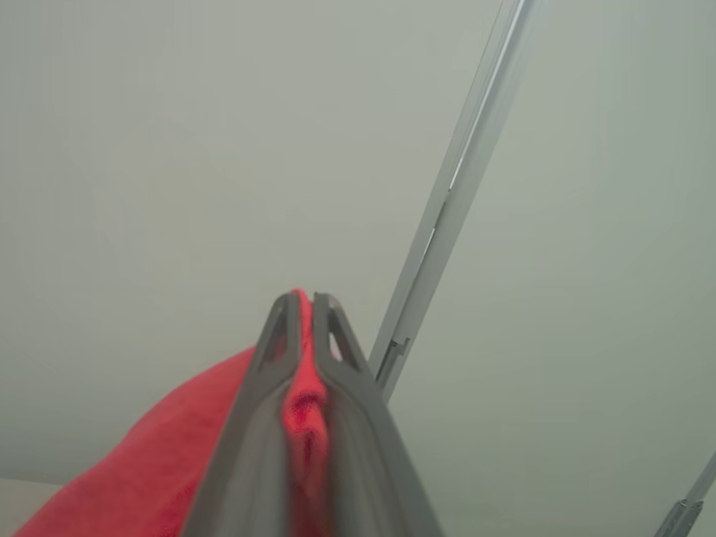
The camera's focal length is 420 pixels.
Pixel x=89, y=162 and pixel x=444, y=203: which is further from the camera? pixel x=444, y=203
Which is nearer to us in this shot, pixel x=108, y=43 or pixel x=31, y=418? pixel x=108, y=43
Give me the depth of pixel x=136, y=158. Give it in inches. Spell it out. twenty inches
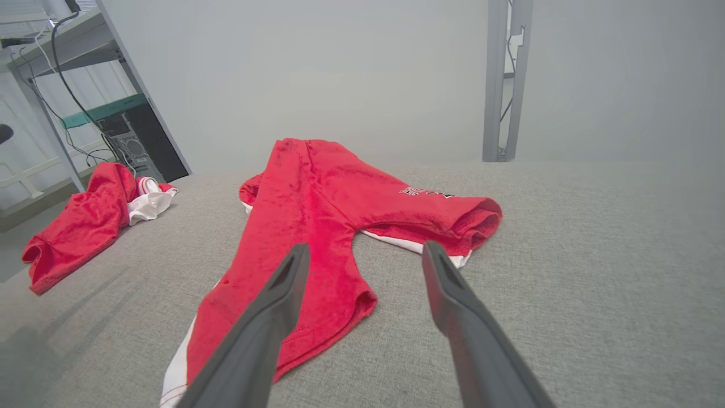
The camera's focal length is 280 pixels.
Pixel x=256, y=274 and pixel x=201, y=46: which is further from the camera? pixel x=201, y=46
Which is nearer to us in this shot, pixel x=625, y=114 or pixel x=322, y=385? pixel x=322, y=385
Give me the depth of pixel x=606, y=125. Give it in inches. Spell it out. twenty-one inches
